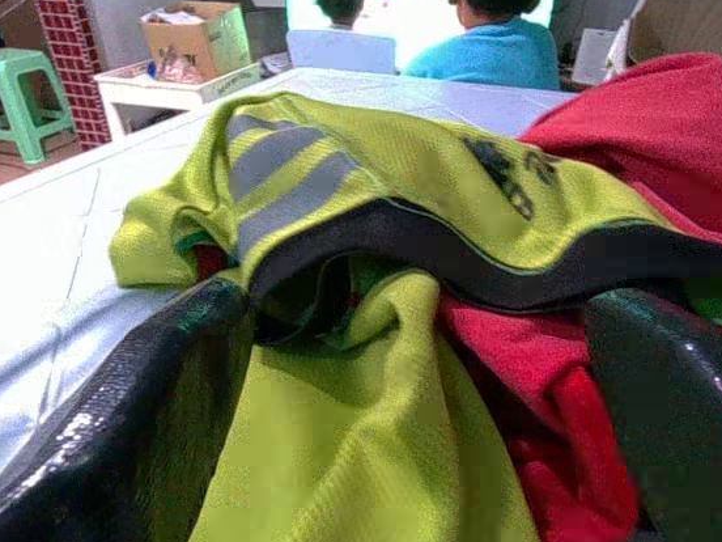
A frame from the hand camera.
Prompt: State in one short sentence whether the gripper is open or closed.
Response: The gripper is open, with its two fingers spread apart.

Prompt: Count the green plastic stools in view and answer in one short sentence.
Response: There is one green plastic stool.

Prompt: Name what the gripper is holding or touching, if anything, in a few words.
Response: A yellow-green garment with dark trim

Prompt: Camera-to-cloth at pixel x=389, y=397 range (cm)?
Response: 12.1

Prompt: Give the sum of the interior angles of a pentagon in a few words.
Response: 540 degrees

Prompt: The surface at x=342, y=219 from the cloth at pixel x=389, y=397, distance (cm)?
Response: 6.1

